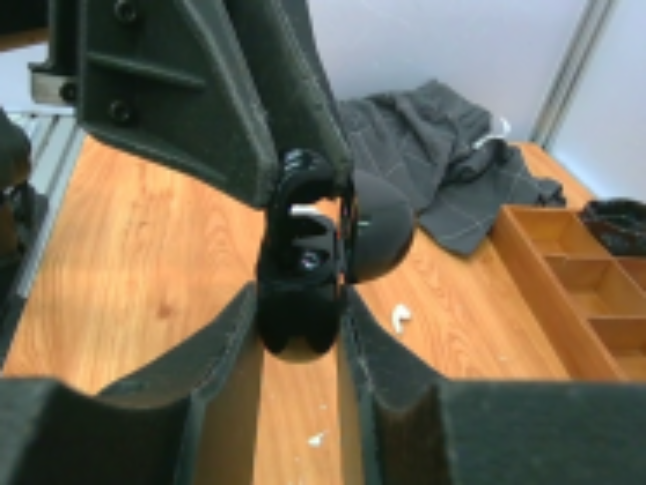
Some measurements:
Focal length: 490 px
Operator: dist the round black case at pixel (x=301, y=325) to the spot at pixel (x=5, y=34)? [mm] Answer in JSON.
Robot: {"result_mm": 220}
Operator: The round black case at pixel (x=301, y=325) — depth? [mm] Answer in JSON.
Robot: {"result_mm": 117}
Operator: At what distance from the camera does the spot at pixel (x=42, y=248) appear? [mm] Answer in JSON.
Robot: {"result_mm": 470}
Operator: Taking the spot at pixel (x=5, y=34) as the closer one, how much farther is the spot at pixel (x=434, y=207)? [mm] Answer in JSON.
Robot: {"result_mm": 376}
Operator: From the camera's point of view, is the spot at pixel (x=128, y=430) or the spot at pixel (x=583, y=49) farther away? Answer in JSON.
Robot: {"result": "spot at pixel (x=583, y=49)"}
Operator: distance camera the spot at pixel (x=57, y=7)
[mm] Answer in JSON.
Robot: {"result_mm": 149}
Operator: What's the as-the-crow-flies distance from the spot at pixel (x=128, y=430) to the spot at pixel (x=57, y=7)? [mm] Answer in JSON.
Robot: {"result_mm": 151}
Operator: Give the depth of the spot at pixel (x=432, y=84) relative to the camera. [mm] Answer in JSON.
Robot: {"result_mm": 737}
